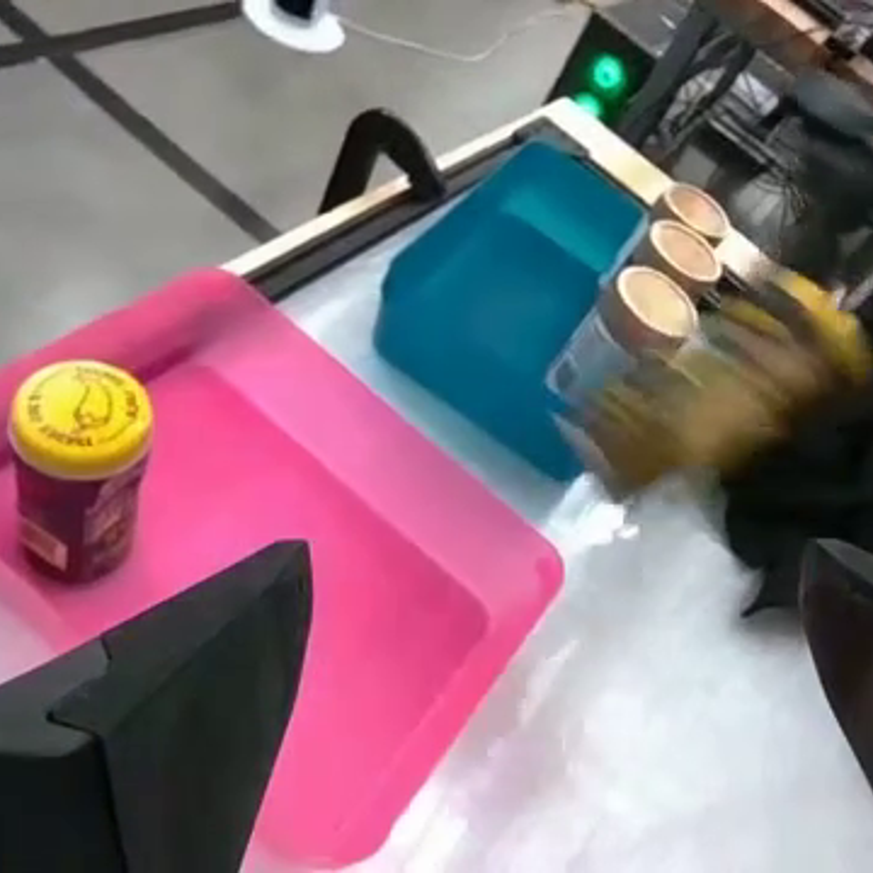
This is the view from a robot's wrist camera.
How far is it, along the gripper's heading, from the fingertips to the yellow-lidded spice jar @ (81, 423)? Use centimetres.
17.9

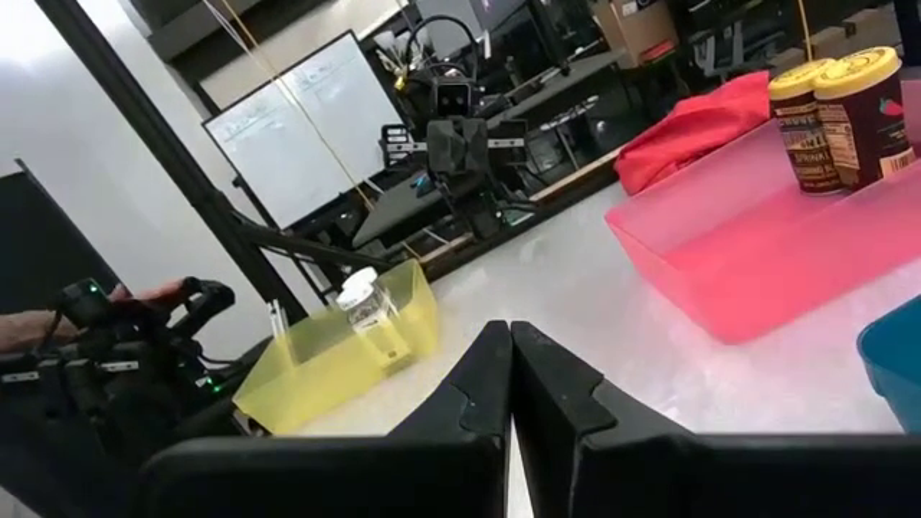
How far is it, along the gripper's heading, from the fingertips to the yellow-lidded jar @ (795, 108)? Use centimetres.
31.4

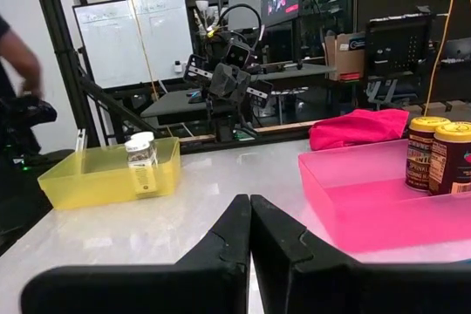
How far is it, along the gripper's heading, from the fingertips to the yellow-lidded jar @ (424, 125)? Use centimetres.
30.2

